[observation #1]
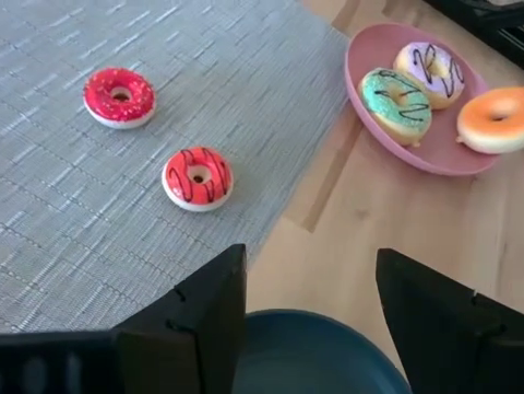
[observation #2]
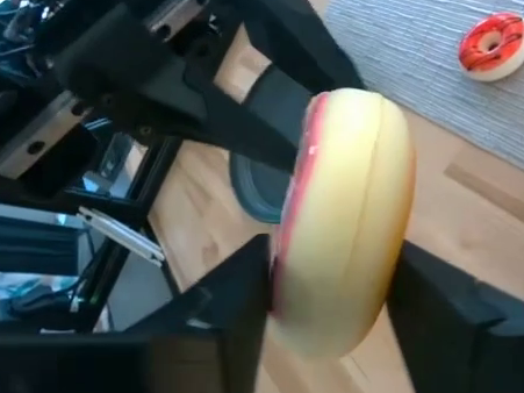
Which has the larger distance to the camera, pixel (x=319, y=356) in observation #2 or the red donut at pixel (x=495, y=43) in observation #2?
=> The red donut at pixel (x=495, y=43) in observation #2.
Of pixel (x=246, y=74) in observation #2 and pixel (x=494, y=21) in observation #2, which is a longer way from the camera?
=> Pixel (x=246, y=74) in observation #2.
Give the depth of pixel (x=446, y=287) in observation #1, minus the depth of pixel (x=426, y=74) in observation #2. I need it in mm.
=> -234mm.
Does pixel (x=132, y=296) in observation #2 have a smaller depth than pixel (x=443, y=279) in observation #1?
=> No.
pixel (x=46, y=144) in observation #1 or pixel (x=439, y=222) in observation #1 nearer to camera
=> Pixel (x=46, y=144) in observation #1.
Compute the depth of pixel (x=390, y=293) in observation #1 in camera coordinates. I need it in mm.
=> 93mm.
